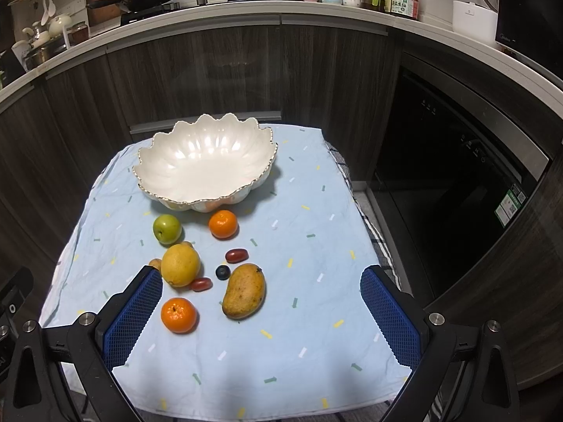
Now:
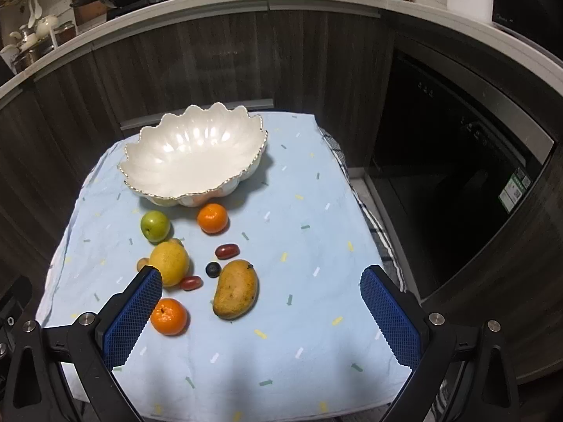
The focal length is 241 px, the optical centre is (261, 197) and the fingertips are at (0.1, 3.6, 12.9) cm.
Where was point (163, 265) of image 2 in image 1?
[176, 266]
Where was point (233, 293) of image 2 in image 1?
[242, 294]
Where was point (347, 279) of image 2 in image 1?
[349, 285]
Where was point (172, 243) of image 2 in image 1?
[184, 246]
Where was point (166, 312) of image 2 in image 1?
[177, 310]
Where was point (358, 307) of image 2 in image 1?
[358, 310]
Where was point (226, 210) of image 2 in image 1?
[236, 217]
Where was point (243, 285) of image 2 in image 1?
[253, 287]
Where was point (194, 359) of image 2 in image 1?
[202, 356]
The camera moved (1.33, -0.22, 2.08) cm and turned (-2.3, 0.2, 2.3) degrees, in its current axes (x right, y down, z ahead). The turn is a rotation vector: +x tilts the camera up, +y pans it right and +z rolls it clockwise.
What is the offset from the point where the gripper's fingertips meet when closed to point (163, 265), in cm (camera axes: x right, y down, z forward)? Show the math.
Match in image 1: (176, 266)
Lens distortion: too large to triangulate
Estimated depth ≈ 27.1 cm
Right of the camera ≈ -12.0 cm
Down from the camera ≈ 8.4 cm
From the fingertips = (right, down, depth) − fingertips = (-12.0, 8.4, 27.1) − (0.1, 3.6, 12.9) = (-12.1, 4.8, 14.2) cm
Between the fingers? no
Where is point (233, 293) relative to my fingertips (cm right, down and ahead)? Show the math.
Match in image 1: (242, 294)
Lens distortion: too large to triangulate
Estimated depth ≈ 25.9 cm
Right of the camera ≈ -3.2 cm
Down from the camera ≈ 11.0 cm
From the fingertips = (right, down, depth) − fingertips = (-3.2, 11.0, 25.9) − (0.1, 3.6, 12.9) = (-3.3, 7.4, 13.0) cm
Between the fingers? no
